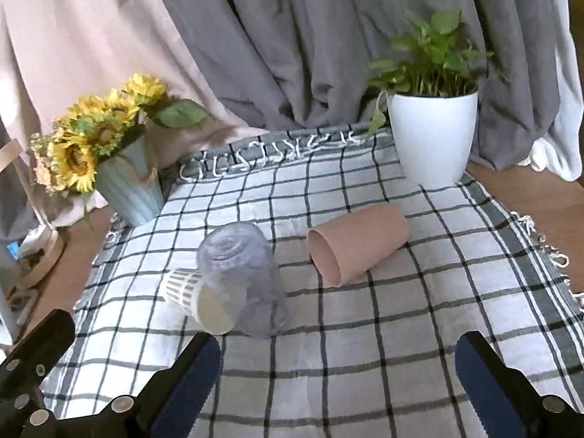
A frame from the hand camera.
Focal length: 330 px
Distance (the paper cup at (214, 309), the white plant pot at (432, 130)) - 36 cm.
est. distance the smooth peach-coloured cup at (346, 246) to the sunflower pot at (128, 184) - 43 cm.
distance camera to the smooth peach-coloured cup at (346, 246) - 35 cm.
width of the smooth peach-coloured cup at (346, 246) in scene - 7 cm.
